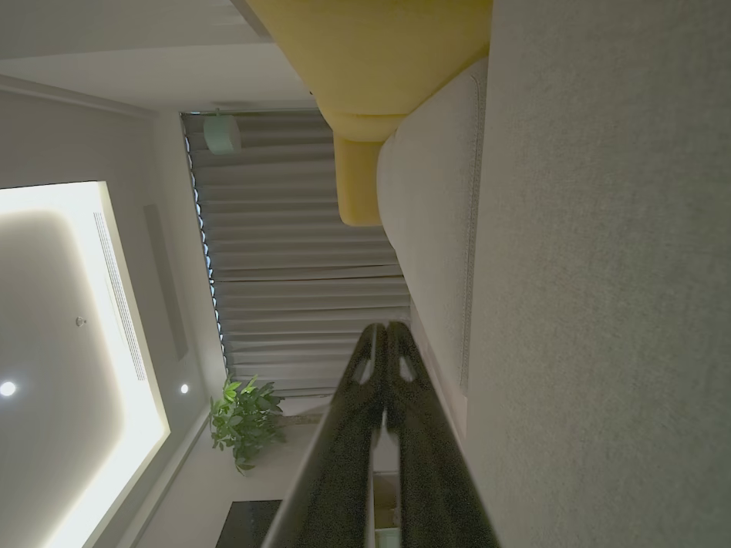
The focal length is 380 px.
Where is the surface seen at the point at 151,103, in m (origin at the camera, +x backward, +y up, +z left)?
(-3.082, 1.318, 1.657)

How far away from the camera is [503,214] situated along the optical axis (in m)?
0.296

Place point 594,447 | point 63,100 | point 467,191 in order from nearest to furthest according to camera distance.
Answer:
point 594,447, point 467,191, point 63,100

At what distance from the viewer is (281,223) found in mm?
3800

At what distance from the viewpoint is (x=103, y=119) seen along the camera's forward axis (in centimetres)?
293.8

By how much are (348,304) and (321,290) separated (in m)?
0.308

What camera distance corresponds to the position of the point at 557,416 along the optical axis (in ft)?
0.671

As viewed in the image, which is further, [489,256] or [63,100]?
[63,100]

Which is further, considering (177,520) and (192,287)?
(192,287)

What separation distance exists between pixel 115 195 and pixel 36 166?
2.335 ft

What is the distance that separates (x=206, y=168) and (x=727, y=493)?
4071mm

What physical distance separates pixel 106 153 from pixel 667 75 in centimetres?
356.5

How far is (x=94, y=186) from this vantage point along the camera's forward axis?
2818mm

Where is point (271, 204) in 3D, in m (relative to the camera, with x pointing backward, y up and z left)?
(-3.761, 0.662, 0.906)

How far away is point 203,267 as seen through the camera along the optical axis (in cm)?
389.2

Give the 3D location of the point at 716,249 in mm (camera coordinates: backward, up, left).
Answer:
(-116, 8, -113)

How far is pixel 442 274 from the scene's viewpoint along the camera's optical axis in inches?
25.72

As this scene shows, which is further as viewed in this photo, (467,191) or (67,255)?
(67,255)

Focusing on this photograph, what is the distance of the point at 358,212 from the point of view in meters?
2.971

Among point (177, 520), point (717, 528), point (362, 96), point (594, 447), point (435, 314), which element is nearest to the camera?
point (717, 528)

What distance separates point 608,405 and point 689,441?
4.1 cm

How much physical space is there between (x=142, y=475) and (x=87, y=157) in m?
2.475

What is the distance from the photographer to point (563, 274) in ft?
0.666
